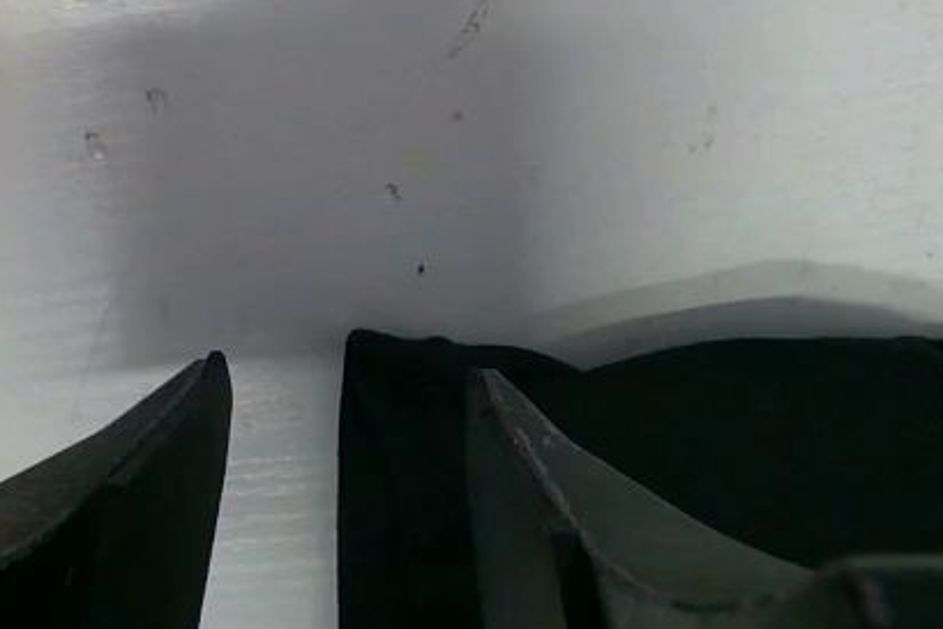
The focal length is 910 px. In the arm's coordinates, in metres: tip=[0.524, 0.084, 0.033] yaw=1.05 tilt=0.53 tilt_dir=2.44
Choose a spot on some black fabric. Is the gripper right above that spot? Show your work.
Black fabric: pixel (817, 450)
Spot straight below the gripper: (341, 344)
Offset right in the image ≈ 0.093 m
Offset up in the image ≈ -0.024 m
Image right, in the arm's axes = (cos(yaw), sin(yaw)) = (cos(1.05), sin(1.05)) = (0.498, 0.867)
Image up, in the arm's axes = (-sin(yaw), cos(yaw)) = (-0.867, 0.498)
Move = offset right · image right + offset up · image up = 0.093 · (0.498, 0.867) + (-0.024) · (-0.867, 0.498) = (0.067, 0.069) m
Target = tip + move = (0.524, 0.084) + (0.067, 0.069) = (0.591, 0.153) m
Length of the move = √(0.067² + 0.069²) = 0.096 m
Lined up (within 0.02 m)? 0.096 ≥ 0.02, so no
